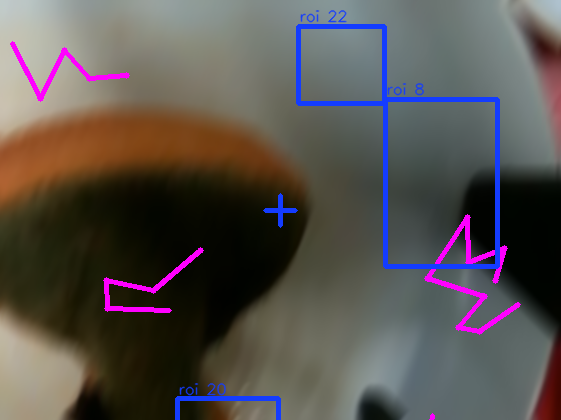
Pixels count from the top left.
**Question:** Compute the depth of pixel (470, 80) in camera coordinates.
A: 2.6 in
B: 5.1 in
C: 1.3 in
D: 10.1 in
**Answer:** B

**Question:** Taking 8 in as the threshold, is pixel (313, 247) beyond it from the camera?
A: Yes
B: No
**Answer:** B

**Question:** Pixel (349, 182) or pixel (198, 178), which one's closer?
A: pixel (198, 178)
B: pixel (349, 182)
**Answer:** A

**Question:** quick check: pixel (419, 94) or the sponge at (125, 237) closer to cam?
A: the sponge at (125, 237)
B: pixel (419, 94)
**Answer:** A

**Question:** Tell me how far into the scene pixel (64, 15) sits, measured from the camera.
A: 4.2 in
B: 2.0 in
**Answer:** A

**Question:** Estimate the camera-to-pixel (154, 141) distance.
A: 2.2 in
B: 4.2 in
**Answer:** B

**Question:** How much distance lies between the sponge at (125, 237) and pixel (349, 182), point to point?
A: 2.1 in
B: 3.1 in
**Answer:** A

